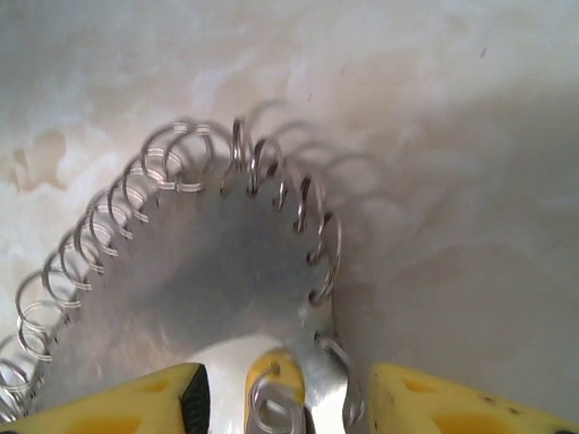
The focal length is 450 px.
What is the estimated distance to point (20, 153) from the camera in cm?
20.1

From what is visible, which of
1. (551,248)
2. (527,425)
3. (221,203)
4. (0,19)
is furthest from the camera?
(0,19)

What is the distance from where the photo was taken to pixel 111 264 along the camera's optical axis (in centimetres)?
16.4

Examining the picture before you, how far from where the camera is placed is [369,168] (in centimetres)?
11.7

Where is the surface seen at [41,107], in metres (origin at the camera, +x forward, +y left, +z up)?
(0.195, 0.110, 0.049)

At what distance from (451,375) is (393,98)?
0.228 ft

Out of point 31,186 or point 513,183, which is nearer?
point 513,183

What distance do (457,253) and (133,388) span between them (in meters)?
0.076

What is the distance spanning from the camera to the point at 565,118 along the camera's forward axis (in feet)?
0.314

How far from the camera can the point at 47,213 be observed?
187mm

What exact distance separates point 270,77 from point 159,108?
0.047 meters

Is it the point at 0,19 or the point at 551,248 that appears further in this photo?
the point at 0,19

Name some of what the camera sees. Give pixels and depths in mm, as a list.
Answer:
- key [278, 425]: 120 mm

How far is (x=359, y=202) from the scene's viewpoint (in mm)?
118

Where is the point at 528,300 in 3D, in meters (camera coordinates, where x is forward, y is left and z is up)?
(0.097, -0.052, -0.018)

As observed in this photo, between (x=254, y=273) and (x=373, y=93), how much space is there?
0.061 meters

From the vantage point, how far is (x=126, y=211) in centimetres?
16.2

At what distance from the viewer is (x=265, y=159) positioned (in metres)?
0.134
